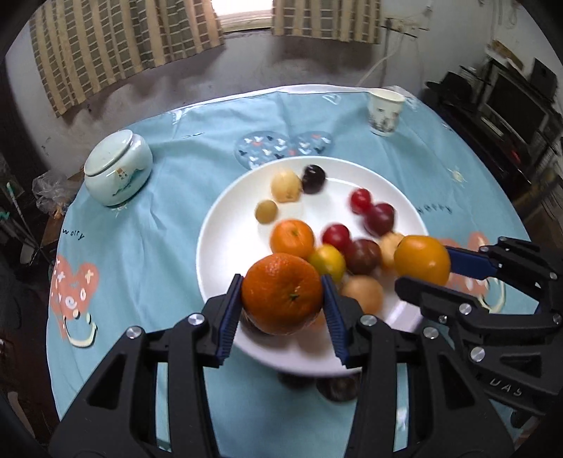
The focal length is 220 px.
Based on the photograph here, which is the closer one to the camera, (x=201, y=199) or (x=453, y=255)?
(x=453, y=255)

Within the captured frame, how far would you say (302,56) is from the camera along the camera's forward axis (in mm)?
750

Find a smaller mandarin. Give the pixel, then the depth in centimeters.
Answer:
(293, 237), 20.5 centimeters

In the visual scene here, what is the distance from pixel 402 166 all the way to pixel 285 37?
79.1cm

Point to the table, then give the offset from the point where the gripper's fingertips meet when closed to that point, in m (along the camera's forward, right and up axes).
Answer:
[147, 211], offset (0.147, -0.198, 0.053)

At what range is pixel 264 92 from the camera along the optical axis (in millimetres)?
452

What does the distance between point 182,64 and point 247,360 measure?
101.5 centimetres

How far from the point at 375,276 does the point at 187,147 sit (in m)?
0.361

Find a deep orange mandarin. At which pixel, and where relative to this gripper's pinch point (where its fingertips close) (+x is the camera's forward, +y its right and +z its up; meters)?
[281,292], offset (-0.033, 0.000, 0.003)

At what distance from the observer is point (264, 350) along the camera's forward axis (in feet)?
0.537

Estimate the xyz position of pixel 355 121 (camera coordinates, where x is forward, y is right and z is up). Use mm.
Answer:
(382, 148, 206)

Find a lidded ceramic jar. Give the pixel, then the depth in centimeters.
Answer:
(117, 173), 25.0 centimeters

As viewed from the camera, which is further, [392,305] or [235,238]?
[235,238]

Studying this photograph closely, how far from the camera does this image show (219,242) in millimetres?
231

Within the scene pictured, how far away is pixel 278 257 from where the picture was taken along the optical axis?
110mm

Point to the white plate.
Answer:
(225, 225)

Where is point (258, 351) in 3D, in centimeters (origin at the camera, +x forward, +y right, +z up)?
(15.9, -2.0, -10.7)

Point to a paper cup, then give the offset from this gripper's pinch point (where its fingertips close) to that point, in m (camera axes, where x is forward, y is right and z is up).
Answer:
[385, 111], offset (0.189, 0.188, 0.237)

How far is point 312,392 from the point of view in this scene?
0.159 meters

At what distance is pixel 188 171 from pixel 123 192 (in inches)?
4.52

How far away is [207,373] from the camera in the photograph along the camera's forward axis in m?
0.169

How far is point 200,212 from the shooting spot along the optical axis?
275 millimetres

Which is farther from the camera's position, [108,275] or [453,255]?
[108,275]
